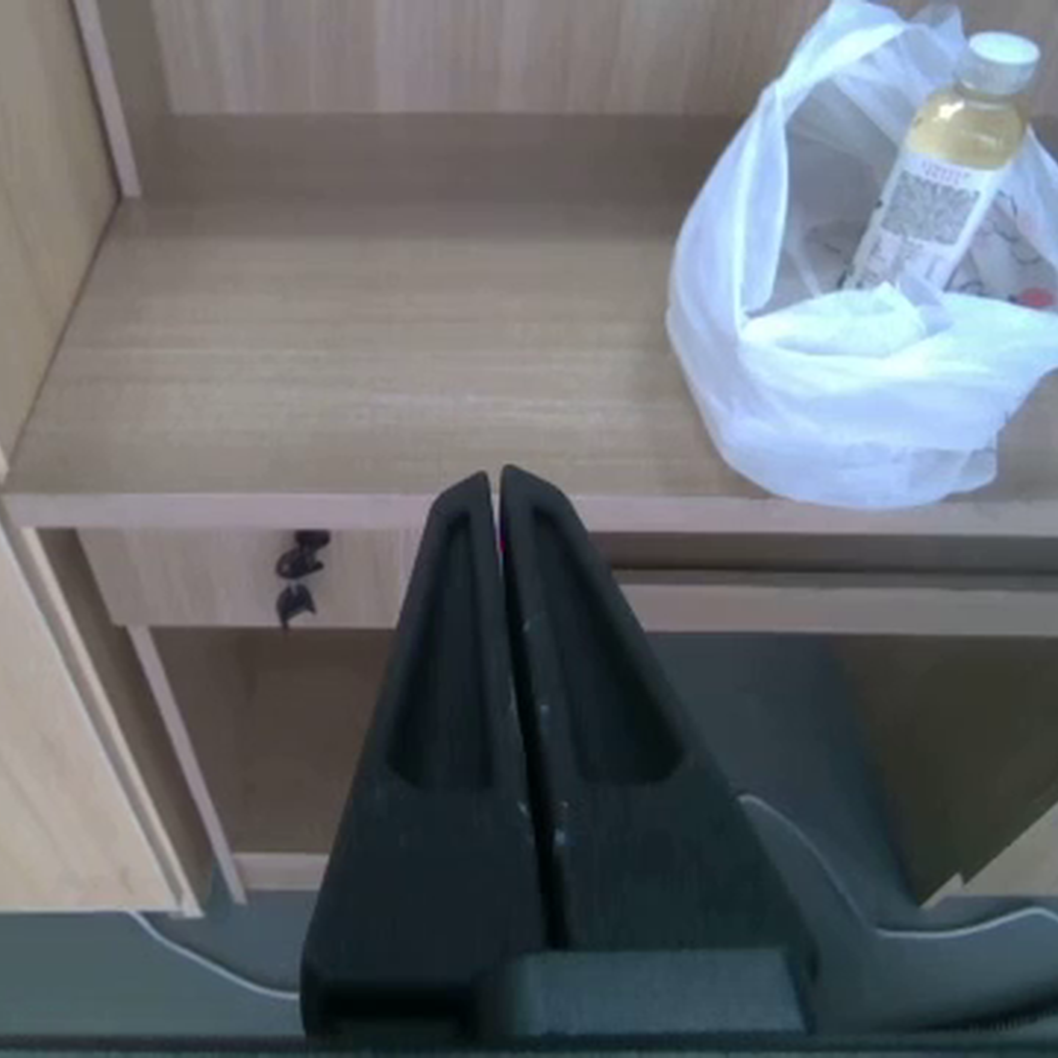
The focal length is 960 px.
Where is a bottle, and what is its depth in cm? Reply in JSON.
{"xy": [965, 136], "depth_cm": 50.3}
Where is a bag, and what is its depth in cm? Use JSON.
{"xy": [859, 386], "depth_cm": 44.6}
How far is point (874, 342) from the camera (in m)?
0.445
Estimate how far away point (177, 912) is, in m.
0.950
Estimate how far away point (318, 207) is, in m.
0.663
